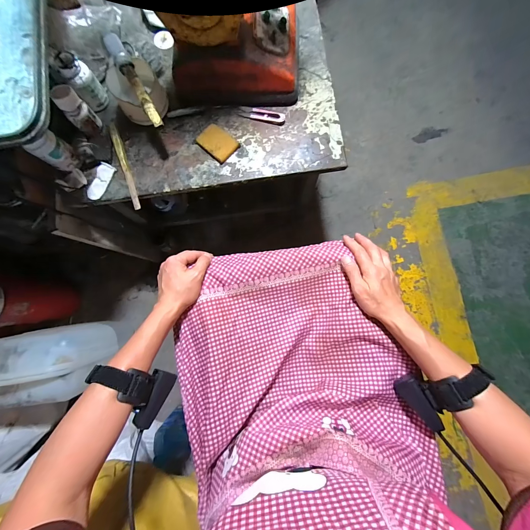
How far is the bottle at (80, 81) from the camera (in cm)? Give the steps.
Edges: (55, 55), (108, 105)
Physical size ≈ 13.5 cm
Size in pixels = √((108 − 55)² + (105 − 55)²) = 73 px
Focal length ≈ 250 px
Depth = focal length × physical size ÷ size in pixels = 250 × 13.5 ÷ 73 = 46.2 cm
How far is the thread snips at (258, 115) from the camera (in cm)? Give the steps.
Edges: (237, 110), (285, 121)
Physical size ≈ 9.6 cm
Size in pixels = √((285 − 237)² + (121 − 110)²) = 49 px
Depth = focal length × physical size ÷ size in pixels = 250 × 9.6 ÷ 49 = 49.0 cm
